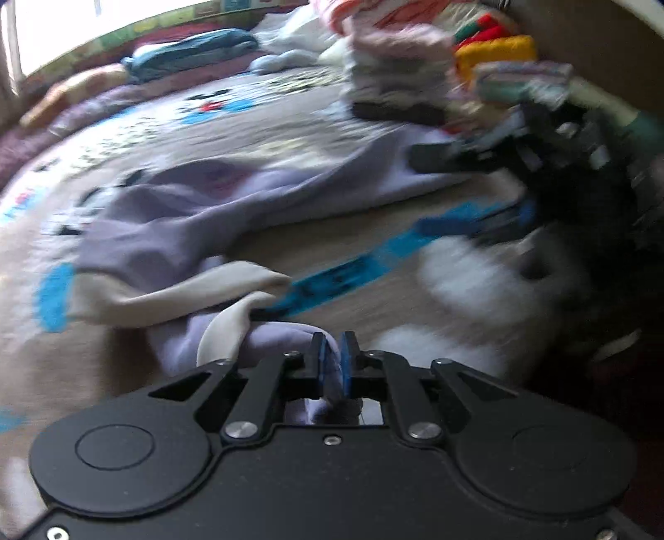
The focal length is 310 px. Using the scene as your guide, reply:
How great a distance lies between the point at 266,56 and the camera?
3.042 feet

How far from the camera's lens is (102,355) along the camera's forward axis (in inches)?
8.02

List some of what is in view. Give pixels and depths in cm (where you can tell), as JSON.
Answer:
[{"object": "lavender garment", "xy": [199, 216]}, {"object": "patterned blanket", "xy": [257, 104], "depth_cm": 63.5}, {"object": "blurred white fluffy sleeve", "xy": [469, 283], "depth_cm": 25.6}]

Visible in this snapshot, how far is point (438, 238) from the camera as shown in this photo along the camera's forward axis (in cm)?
29.8

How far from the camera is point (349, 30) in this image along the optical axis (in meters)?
0.454

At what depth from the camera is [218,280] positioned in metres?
0.203

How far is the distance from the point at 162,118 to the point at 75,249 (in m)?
0.524

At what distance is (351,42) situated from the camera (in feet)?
1.424

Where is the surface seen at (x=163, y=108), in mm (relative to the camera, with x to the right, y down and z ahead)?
(-523, -490, 754)

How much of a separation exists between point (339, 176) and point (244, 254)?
125 mm

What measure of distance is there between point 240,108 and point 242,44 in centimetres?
69.8

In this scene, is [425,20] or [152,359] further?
[425,20]

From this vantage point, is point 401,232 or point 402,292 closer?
point 402,292

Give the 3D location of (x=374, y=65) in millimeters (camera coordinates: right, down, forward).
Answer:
(72, -356, 458)

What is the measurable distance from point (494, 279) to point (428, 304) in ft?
0.240

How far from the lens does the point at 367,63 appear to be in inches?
17.95

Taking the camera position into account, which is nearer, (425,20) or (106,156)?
(106,156)

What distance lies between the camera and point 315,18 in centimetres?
101.2
